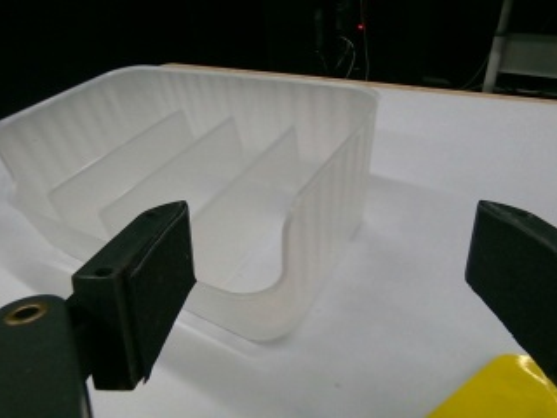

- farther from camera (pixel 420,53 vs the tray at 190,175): Pixel 420,53
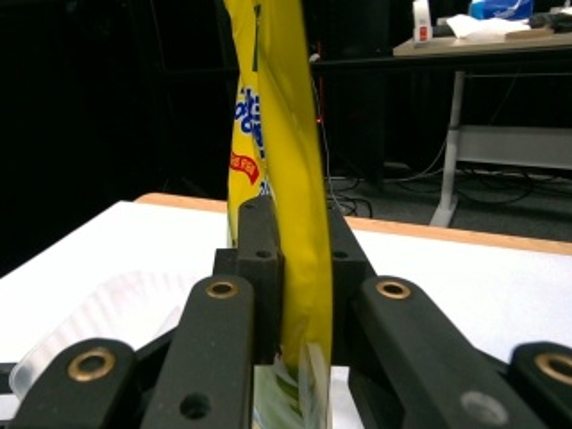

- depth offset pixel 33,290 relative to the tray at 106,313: 0.155 m
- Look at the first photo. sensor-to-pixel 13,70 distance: 1.015 m
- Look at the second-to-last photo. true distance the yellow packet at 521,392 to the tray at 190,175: 0.220 m
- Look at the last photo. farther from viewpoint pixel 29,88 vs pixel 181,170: Pixel 181,170
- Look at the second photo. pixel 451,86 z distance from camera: 1.800 m
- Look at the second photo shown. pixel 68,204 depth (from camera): 1.219 m
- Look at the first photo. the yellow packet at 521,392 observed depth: 0.161 m
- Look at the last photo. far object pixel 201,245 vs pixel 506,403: Pixel 201,245
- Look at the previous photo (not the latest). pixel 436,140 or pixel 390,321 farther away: Pixel 436,140
